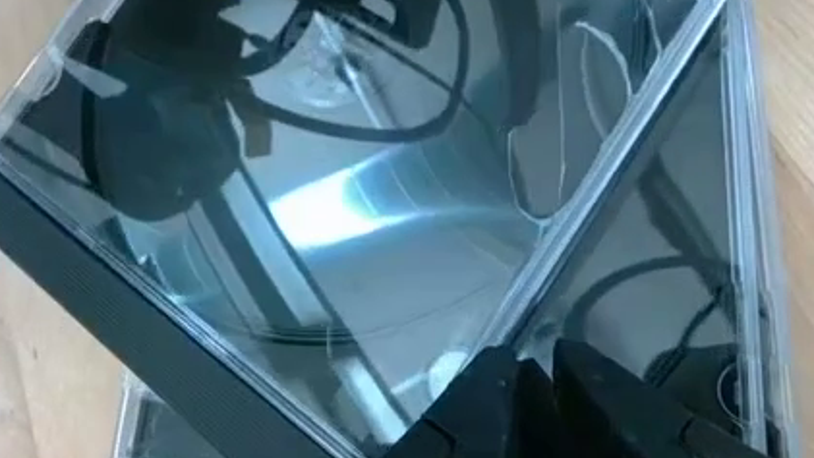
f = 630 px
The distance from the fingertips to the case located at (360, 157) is 60 mm.
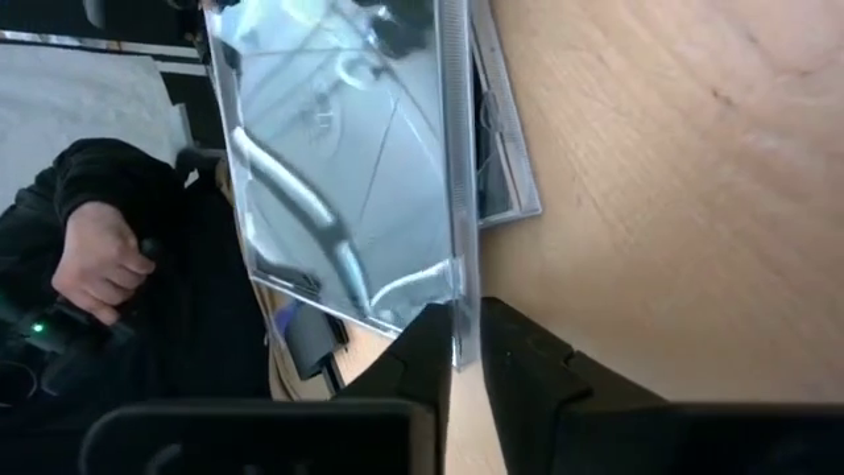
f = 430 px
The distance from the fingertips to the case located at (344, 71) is 84 mm.
